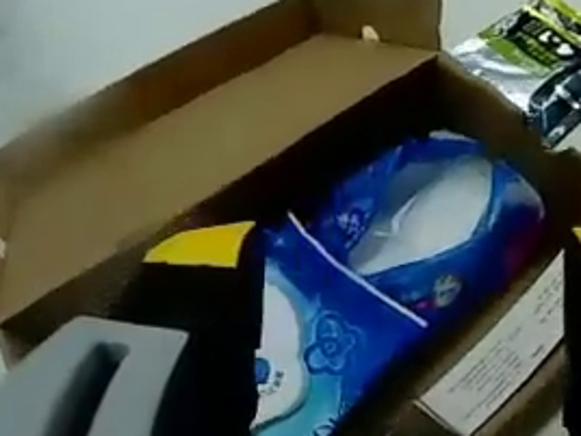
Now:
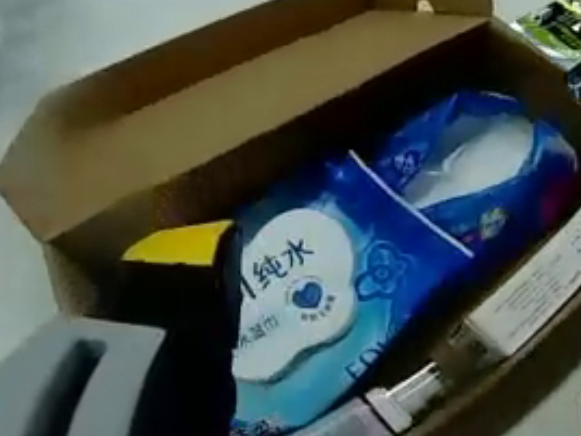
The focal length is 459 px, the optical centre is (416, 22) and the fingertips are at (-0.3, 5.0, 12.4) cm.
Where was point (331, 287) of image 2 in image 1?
[279, 363]
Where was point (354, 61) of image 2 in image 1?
[297, 104]
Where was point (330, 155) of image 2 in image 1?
[268, 220]
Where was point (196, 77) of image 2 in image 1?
[132, 127]
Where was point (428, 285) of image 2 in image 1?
[378, 361]
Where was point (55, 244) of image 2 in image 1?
[6, 327]
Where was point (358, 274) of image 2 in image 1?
[307, 346]
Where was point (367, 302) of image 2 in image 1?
[317, 376]
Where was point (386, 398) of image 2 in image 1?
out of view
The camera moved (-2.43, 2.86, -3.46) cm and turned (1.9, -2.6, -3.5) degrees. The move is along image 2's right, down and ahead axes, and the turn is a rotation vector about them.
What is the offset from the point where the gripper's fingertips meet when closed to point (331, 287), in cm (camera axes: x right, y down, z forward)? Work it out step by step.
In image 1: (279, 363)
Lens distortion: too large to triangulate
Estimated depth ≈ 19.3 cm
Right of the camera ≈ -4.1 cm
Down from the camera ≈ 12.8 cm
Offset = (right, down, depth) − fingertips = (-4.1, 12.8, 19.3) − (-0.3, 5.0, 12.4) = (-3.8, 7.8, 6.9) cm
Would the fingertips close on that exact spot? no
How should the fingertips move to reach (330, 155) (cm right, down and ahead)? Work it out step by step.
In image 1: (268, 220)
Lens distortion: too large to triangulate
Estimated depth ≈ 24.5 cm
Right of the camera ≈ -4.8 cm
Down from the camera ≈ 7.4 cm
Offset = (right, down, depth) − fingertips = (-4.8, 7.4, 24.5) − (-0.3, 5.0, 12.4) = (-4.5, 2.4, 12.1) cm
Would the fingertips close on that exact spot? no
